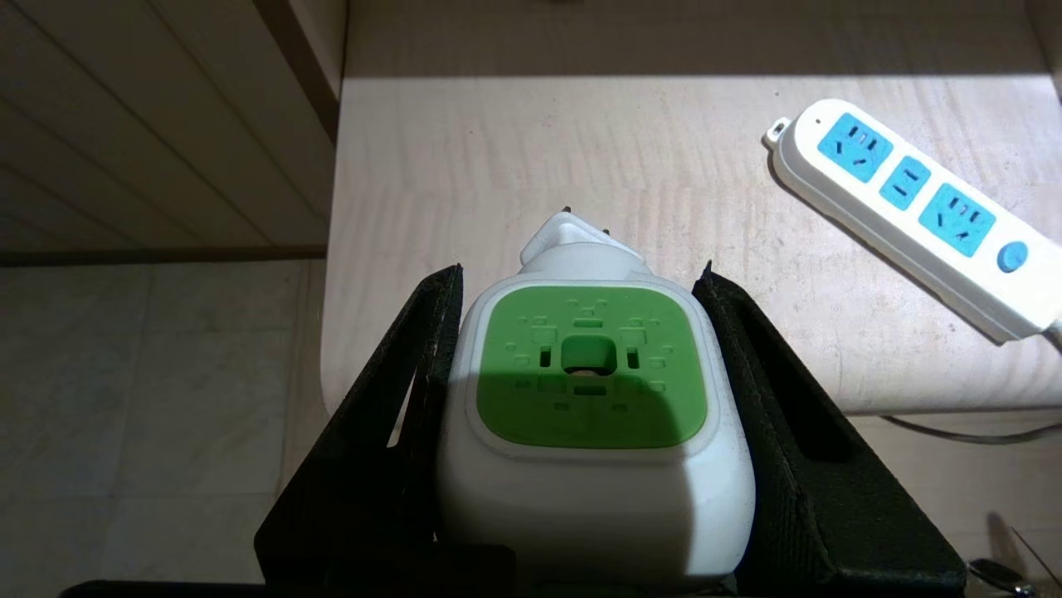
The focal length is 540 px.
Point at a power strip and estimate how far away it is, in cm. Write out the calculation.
Pixel: (913, 217)
Endpoints: (892, 263), (952, 174)
Span in pixels = √((952 − 892)² + (263 − 174)²) = 107 px
Real span ≈ 5.8 cm
Distance = focal length × real span / span in pixels = 540 × 5.8 / 107 = 29.3 cm
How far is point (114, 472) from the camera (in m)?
1.071
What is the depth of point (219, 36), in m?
0.562
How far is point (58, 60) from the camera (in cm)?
58.9
